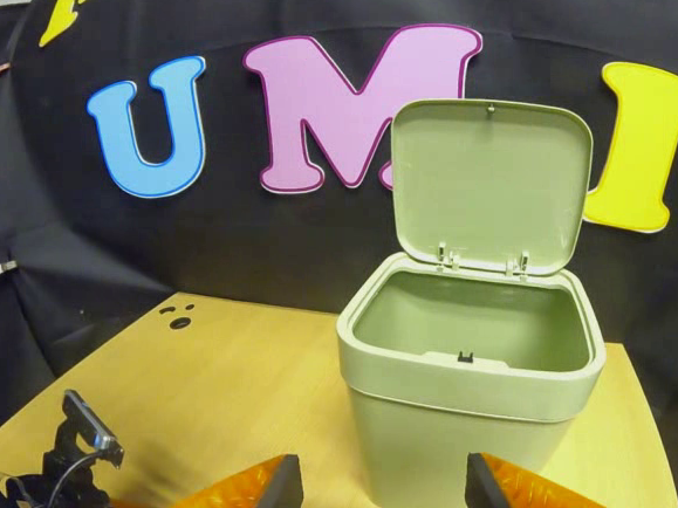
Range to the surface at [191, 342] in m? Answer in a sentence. The camera's distance to the surface at [191, 342] comes out to 0.723 m.
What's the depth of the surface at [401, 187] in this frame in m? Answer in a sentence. The range from the camera to the surface at [401, 187] is 0.381 m.
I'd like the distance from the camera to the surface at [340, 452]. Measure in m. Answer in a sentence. The surface at [340, 452] appears at a camera distance of 0.432 m.
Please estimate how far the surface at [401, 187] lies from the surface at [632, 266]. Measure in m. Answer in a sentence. A straight line from the surface at [401, 187] to the surface at [632, 266] would be 0.443 m long.
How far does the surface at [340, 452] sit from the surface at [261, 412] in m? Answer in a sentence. The actual distance between the surface at [261, 412] and the surface at [340, 452] is close to 0.148 m.
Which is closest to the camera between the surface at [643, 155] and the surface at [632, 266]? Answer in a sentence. Of the surface at [643, 155] and the surface at [632, 266], the shallower in depth is the surface at [643, 155].
